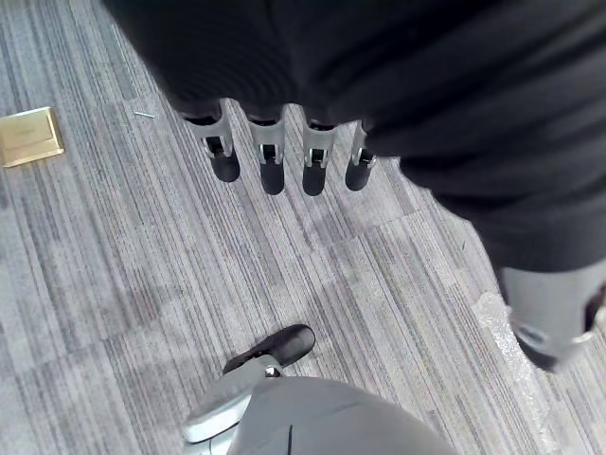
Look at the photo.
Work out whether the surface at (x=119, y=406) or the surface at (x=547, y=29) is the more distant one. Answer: surface at (x=119, y=406)
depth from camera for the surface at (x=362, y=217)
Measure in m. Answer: 0.677
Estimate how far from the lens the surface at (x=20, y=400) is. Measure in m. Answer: 0.536
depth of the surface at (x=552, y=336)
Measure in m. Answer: 0.081
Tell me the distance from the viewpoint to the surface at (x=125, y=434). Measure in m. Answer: 0.549
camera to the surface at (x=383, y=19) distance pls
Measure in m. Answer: 0.049
